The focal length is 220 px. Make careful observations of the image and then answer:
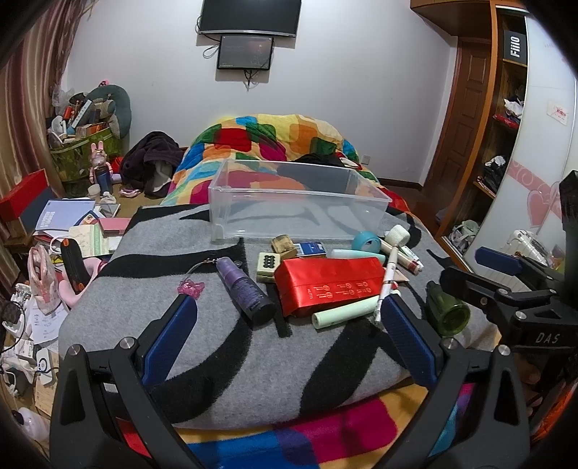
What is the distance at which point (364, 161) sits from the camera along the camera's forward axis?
2.077 meters

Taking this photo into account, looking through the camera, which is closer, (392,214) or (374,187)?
(374,187)

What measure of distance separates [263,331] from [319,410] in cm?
8.6

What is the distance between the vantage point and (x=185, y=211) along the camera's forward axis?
34.4 centimetres

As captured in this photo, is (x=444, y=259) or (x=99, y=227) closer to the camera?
(x=444, y=259)

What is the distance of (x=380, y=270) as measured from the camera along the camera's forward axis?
24.4cm

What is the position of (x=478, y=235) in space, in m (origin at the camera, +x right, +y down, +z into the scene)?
(1.241, 0.018, 1.070)

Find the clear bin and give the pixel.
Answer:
(300, 205)

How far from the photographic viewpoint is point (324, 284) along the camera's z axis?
0.206 metres

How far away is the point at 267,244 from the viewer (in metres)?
0.298

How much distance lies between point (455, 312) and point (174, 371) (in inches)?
10.21

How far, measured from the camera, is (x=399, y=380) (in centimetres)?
15.2

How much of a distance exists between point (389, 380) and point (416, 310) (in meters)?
0.097

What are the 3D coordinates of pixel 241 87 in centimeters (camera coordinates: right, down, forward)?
(-37.3, -112.8, 142.9)

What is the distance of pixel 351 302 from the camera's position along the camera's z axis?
20.6cm

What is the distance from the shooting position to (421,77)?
152.0 cm

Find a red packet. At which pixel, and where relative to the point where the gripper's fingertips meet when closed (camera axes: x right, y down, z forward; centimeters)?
[331,280], offset (4.1, 1.2, 8.2)

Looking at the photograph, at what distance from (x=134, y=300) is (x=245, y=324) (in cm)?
11.9

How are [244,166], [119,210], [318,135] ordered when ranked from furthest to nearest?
[318,135], [119,210], [244,166]
